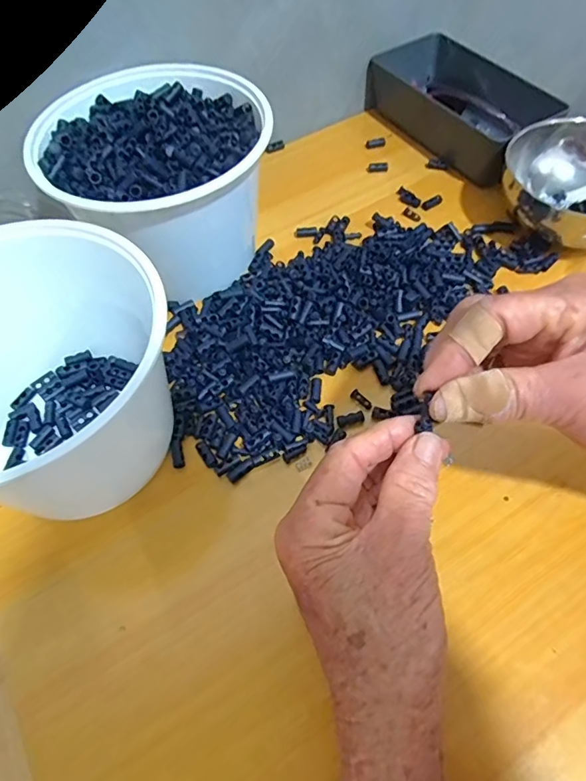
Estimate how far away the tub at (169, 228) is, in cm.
38.6
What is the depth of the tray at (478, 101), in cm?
49.6
